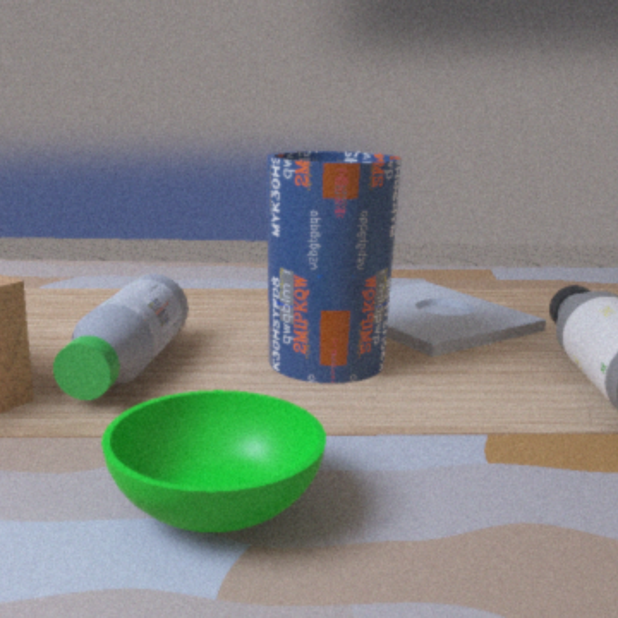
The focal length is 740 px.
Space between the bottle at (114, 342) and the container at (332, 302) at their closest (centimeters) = 6
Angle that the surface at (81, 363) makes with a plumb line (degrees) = 0
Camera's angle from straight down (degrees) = 73
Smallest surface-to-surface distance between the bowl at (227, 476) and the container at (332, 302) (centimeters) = 9
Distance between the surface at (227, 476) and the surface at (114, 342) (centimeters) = 11
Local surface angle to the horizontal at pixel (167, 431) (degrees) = 61
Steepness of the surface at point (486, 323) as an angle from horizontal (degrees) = 2
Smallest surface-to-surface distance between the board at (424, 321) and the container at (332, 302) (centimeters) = 3
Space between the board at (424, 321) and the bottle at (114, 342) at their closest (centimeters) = 12
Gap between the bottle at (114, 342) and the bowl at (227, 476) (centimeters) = 5
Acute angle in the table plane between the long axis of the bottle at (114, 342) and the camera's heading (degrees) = 6
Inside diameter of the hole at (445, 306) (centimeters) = 4
